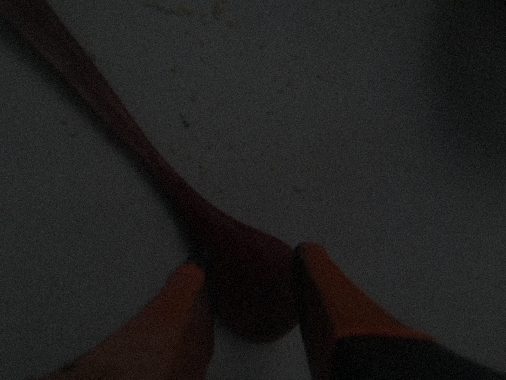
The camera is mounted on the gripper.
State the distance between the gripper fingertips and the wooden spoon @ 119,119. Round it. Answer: roughly 7 centimeters
